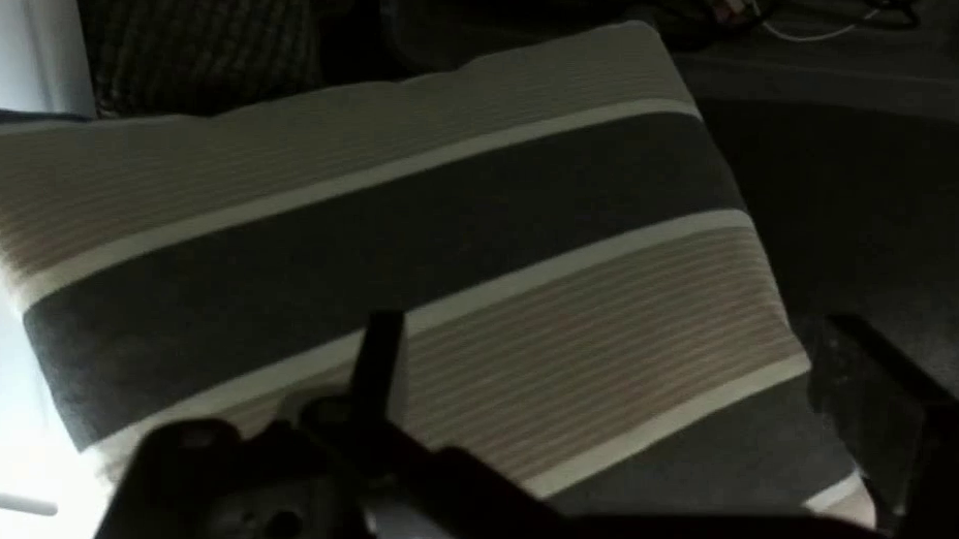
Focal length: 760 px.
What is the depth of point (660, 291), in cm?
38.1
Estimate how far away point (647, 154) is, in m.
0.426
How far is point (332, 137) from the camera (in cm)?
38.6
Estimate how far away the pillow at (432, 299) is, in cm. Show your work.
True size ≈ 37.5 cm
Edge pixels: (34, 346), (765, 260)
Apparent size = √((765 − 34)² + (346 − 260)²) = 736 px
Distance = focal length × true size / apparent size = 760 × 37.5 / 736 = 38.7 cm
